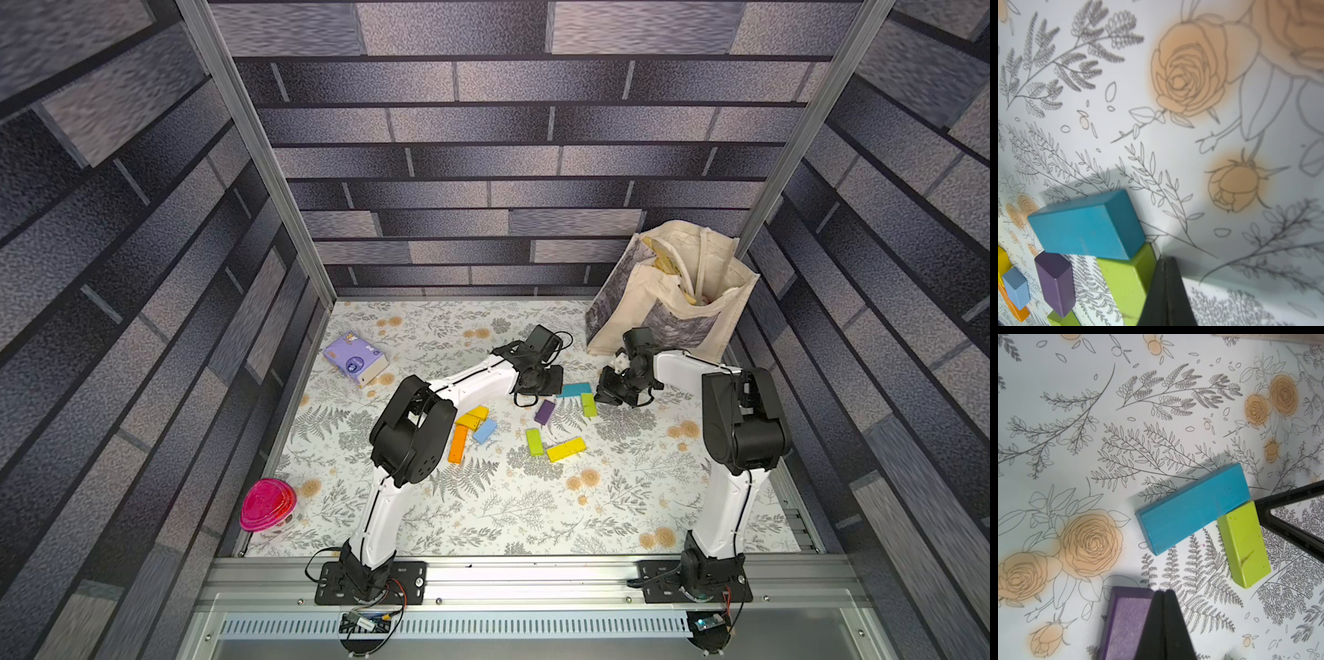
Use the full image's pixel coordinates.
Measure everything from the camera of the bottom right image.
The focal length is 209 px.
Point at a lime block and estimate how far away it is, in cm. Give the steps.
Position in the image: (1245, 547)
Edges: (1235, 509), (1254, 584)
Size in pixels = √((1254 - 1235)² + (584 - 509)²) = 77 px
Physical size ≈ 6.0 cm
Depth = focal length · physical size / size in pixels = 209 · 6.0 / 77 = 16.3 cm
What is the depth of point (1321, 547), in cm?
14.4
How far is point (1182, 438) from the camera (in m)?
0.162
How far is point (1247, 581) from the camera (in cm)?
16.5
